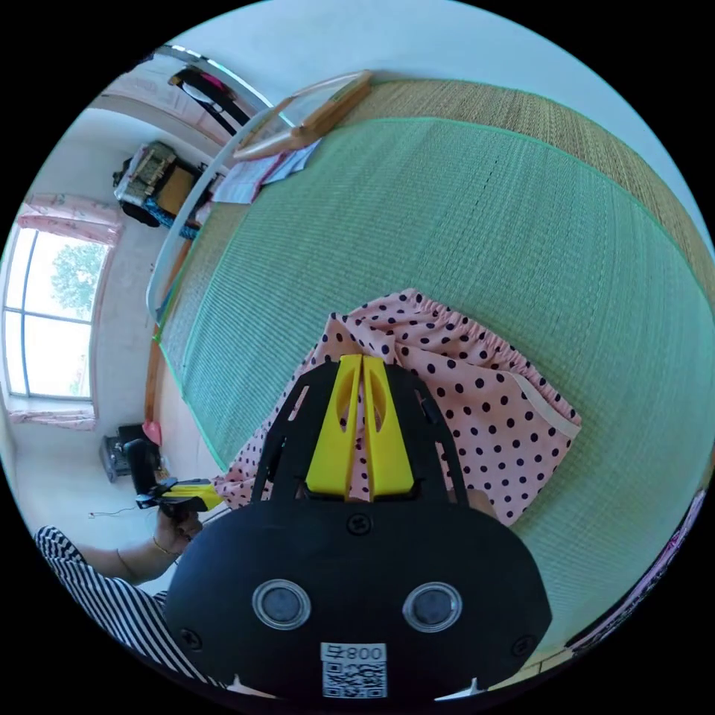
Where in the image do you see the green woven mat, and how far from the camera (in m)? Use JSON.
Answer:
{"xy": [446, 208], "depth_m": 0.247}

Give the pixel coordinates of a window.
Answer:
[45,313]

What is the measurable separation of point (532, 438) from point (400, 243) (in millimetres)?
312

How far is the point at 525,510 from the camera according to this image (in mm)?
178

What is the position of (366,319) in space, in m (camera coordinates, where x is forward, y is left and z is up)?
(0.261, -0.006, 0.056)

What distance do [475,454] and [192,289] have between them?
897 millimetres

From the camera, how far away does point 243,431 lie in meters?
0.382

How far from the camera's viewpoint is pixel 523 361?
0.637ft

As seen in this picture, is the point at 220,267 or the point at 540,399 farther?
the point at 220,267

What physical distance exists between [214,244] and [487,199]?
2.548ft

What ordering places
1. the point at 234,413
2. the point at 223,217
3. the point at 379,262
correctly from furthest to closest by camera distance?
1. the point at 223,217
2. the point at 234,413
3. the point at 379,262

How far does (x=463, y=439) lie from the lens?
21.8 cm

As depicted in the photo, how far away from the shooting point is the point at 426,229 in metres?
0.260

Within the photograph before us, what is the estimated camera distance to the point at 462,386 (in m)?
0.215

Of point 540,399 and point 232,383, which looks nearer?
point 540,399

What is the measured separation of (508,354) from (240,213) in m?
0.768

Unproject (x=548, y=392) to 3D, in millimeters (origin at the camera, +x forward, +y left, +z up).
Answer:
(179, -212, -32)

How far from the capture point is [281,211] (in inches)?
15.76

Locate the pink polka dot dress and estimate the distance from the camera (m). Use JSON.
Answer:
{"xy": [477, 403], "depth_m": 0.211}

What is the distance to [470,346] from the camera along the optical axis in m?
0.219
